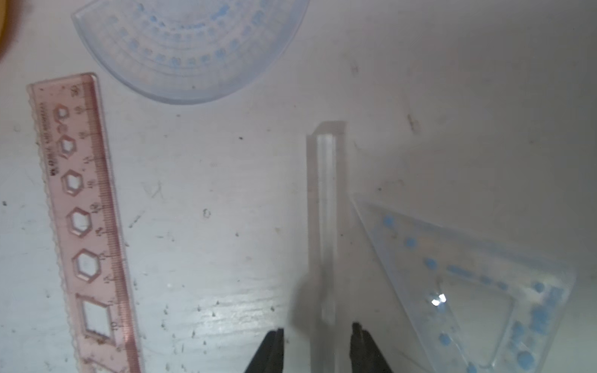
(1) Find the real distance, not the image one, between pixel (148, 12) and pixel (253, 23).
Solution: The actual distance between pixel (148, 12) and pixel (253, 23) is close to 0.045 m.
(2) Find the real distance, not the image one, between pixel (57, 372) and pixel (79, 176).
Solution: The actual distance between pixel (57, 372) and pixel (79, 176) is close to 0.088 m.
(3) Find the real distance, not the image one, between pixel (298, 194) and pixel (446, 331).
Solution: The actual distance between pixel (298, 194) and pixel (446, 331) is close to 0.080 m.
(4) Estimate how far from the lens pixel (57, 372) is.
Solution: Measured from the camera, pixel (57, 372) is 0.123 m away.
